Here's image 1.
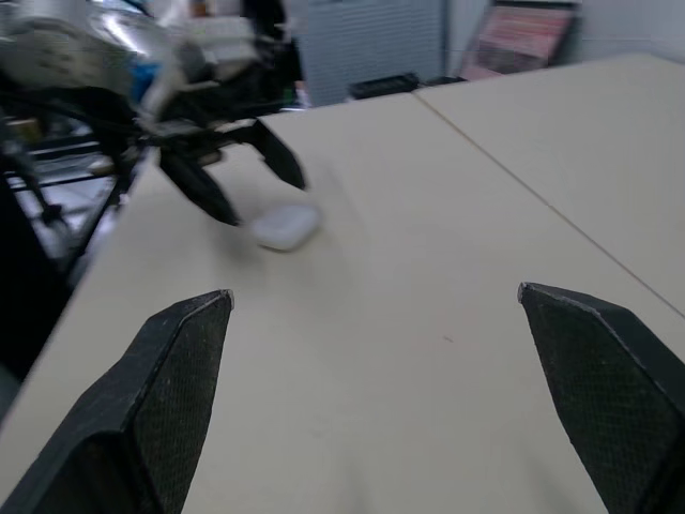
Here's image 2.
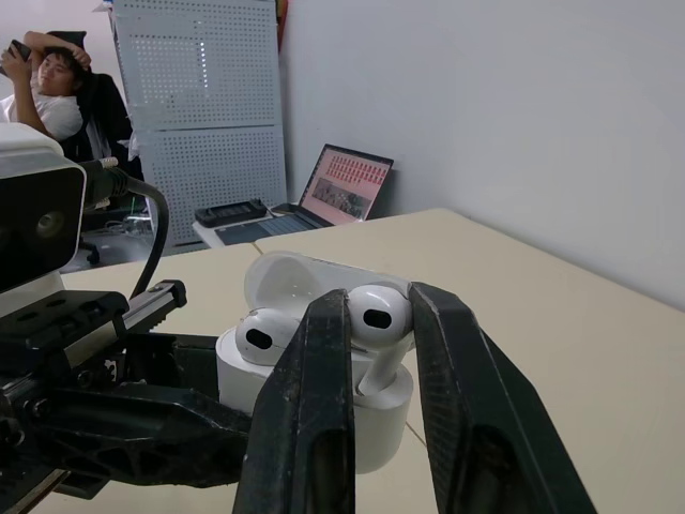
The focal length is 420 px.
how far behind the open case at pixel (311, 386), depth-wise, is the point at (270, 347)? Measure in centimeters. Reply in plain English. Seen from the camera, the point at (270, 347) lies further off than the open case at pixel (311, 386) by about 4.1 cm.
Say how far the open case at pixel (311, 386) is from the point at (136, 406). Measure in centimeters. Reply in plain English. The direct distance between the open case at pixel (311, 386) and the point at (136, 406) works out to 6.6 cm.
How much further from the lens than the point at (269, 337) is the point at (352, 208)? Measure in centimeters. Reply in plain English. Relative to the camera, the point at (352, 208) is deeper than the point at (269, 337) by 93.5 cm.
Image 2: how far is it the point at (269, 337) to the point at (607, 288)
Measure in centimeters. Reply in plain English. Straight-line distance, the point at (269, 337) to the point at (607, 288): 59.3 cm.
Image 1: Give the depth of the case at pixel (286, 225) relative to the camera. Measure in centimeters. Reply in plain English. The case at pixel (286, 225) appears at a camera distance of 35.7 cm.
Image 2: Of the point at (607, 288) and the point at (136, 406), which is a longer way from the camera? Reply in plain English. Looking at the point at (607, 288) and the point at (136, 406), the one further back is the point at (607, 288).
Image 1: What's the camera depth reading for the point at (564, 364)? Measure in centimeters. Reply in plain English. From the look of it, the point at (564, 364) is 8.3 cm from the camera.
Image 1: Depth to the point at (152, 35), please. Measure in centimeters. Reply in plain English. The picture puts the point at (152, 35) at a depth of 31.9 cm.
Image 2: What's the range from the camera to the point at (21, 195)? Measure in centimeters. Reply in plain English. The picture puts the point at (21, 195) at a depth of 11.8 cm.
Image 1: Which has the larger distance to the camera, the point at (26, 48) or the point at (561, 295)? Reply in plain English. Depth comparison of the point at (26, 48) and the point at (561, 295): the farther is the point at (26, 48).
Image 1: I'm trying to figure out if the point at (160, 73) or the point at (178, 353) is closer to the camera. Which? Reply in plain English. For the point at (160, 73) versus the point at (178, 353), closer to the camera is the point at (178, 353).
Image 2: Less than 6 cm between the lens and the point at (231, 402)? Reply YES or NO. NO
